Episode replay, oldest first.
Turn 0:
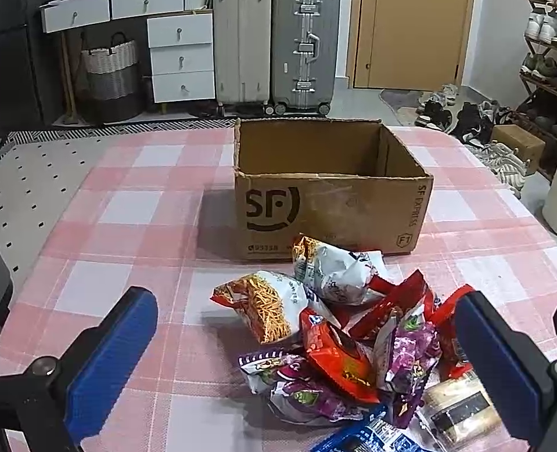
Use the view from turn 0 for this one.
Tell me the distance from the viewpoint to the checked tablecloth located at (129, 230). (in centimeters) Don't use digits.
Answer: Forty-nine centimetres
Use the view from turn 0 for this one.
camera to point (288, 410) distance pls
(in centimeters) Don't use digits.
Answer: Twenty-four centimetres
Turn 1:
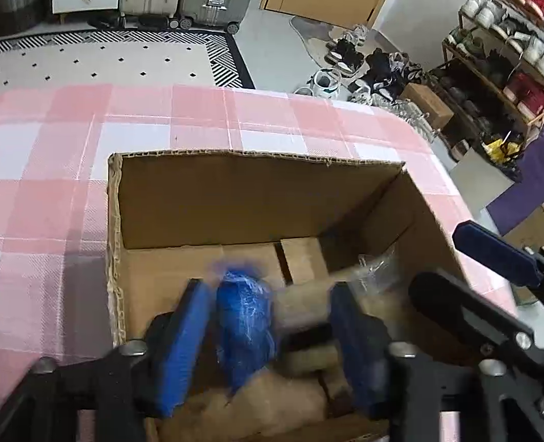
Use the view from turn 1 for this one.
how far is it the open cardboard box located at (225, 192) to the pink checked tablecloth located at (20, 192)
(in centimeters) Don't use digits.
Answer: Twenty-one centimetres
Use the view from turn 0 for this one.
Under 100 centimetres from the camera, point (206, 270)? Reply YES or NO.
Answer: YES
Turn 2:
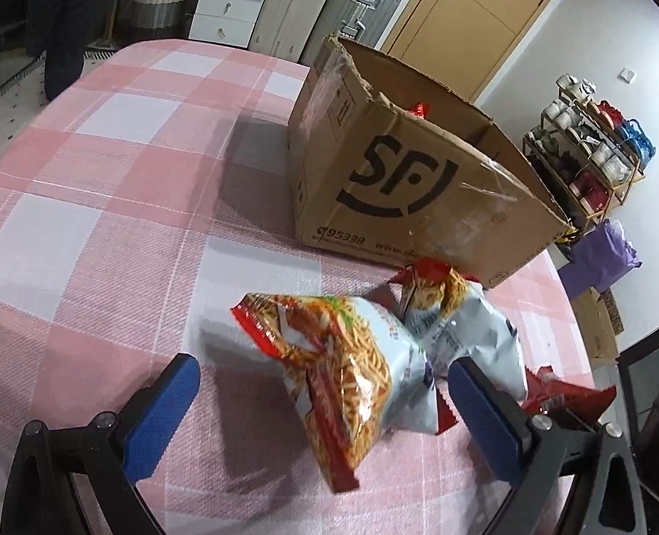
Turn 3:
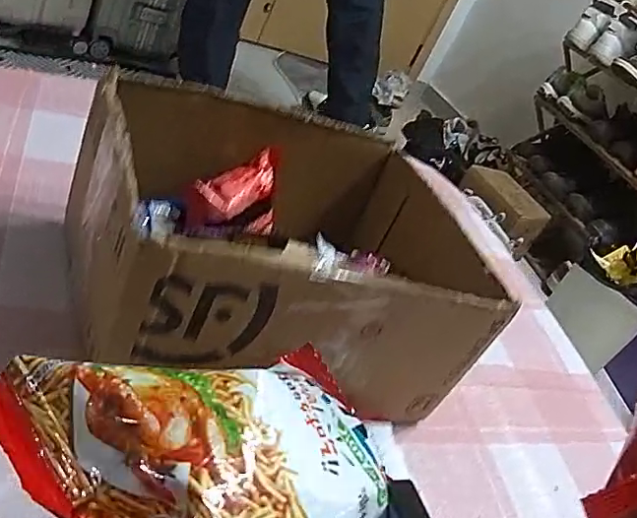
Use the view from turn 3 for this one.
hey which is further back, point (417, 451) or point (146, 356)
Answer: Point (417, 451)
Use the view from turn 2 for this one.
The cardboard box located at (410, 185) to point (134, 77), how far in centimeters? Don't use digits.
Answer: Thirty-four centimetres
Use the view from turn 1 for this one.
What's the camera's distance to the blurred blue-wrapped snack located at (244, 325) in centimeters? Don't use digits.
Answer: Thirteen centimetres
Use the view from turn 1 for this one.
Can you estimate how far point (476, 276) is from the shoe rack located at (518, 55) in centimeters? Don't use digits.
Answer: One hundred seventy-eight centimetres
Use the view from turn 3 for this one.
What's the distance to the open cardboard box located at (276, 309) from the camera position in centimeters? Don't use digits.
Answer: Twenty-seven centimetres
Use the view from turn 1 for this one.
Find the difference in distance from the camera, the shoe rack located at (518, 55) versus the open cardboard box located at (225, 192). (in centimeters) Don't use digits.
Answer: One hundred one centimetres
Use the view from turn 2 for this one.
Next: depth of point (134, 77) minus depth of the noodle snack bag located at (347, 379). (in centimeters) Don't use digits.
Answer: Fourteen centimetres
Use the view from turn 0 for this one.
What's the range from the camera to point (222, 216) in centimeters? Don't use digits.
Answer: Fifty-two centimetres
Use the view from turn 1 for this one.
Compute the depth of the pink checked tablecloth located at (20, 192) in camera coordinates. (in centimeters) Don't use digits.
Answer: Twenty-three centimetres
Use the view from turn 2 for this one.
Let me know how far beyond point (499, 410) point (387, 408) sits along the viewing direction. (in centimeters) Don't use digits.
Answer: Four centimetres
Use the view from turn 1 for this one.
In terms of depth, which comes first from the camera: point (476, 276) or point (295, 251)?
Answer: Point (295, 251)
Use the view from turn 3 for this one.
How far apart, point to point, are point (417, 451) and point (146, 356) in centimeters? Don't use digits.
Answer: Nineteen centimetres
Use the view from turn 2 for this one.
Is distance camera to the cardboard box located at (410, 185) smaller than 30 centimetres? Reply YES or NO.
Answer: YES
